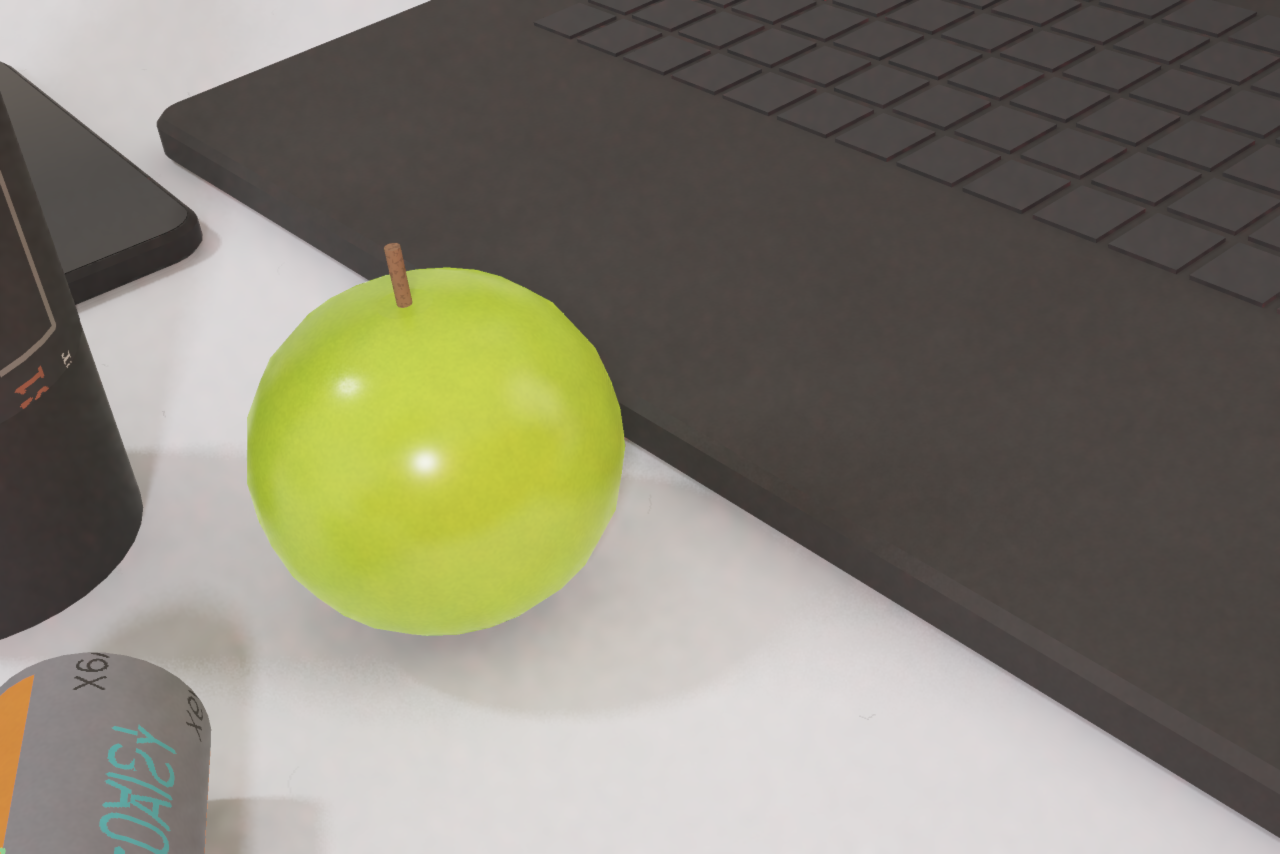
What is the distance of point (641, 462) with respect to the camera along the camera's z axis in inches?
12.89

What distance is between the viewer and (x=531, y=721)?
27.5cm

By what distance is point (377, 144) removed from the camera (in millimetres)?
424

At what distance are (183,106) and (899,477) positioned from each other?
246mm

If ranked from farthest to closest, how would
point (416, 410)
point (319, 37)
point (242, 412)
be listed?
1. point (319, 37)
2. point (242, 412)
3. point (416, 410)

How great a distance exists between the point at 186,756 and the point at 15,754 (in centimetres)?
2.3

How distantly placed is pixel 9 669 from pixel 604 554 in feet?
0.341

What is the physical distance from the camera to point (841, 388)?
0.319m

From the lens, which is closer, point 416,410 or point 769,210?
point 416,410

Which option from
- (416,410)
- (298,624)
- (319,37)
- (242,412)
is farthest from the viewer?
(319,37)

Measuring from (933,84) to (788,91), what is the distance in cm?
3.5

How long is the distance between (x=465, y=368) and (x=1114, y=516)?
107 mm

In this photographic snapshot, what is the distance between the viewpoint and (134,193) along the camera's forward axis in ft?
1.396

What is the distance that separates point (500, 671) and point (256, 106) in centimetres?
21.9

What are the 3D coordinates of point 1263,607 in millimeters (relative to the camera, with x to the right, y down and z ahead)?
(93, 27, 261)

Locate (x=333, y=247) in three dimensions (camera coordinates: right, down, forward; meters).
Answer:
(-0.070, -0.041, 0.398)

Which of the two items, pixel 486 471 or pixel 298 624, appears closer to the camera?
pixel 486 471

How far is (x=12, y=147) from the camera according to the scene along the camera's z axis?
0.286m

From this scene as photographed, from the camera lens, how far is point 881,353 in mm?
327

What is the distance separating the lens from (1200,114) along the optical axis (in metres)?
0.390

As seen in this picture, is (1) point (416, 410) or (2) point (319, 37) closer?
(1) point (416, 410)

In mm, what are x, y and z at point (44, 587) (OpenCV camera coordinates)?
(-104, 28, 306)

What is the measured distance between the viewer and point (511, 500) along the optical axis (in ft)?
0.860
